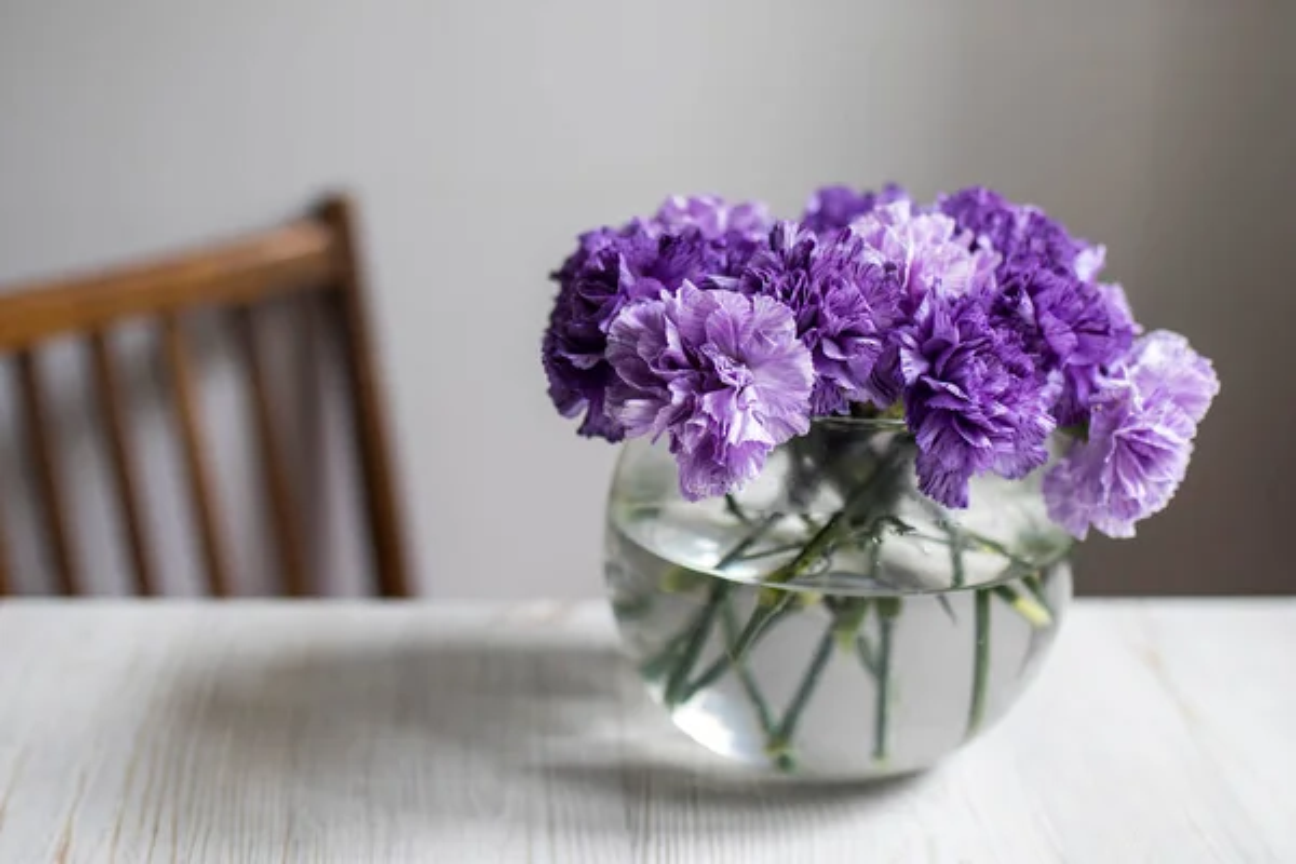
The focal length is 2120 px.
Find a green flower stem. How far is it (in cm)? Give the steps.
Pixel: (787, 573)
Opposite edges: (672, 703), (903, 450)
Size in pixels = sqrt((903 - 672)^2 + (703 - 450)^2) = 343 px
Real size ≈ 10.7 cm
Distance from the camera = focal length * real size / size in pixels = 2120 * 10.7 / 343 = 66.1 cm
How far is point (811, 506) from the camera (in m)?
0.66
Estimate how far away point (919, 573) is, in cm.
66.2
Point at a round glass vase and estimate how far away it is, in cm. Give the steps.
Pixel: (834, 601)
Opposite edges: (610, 588), (1059, 618)
Size in pixels = sqrt((1059 - 610)^2 + (618 - 588)^2) = 450 px
Real size ≈ 14.3 cm
Distance from the camera = focal length * real size / size in pixels = 2120 * 14.3 / 450 = 67.4 cm
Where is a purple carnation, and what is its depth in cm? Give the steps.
Pixel: (608, 294)
Opposite edges: (551, 398), (679, 217)
Size in pixels = sqrt((679 - 551)^2 + (398 - 217)^2) = 222 px
Real size ≈ 6.7 cm
Distance from the camera = focal length * real size / size in pixels = 2120 * 6.7 / 222 = 64.0 cm
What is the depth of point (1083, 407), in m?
0.65
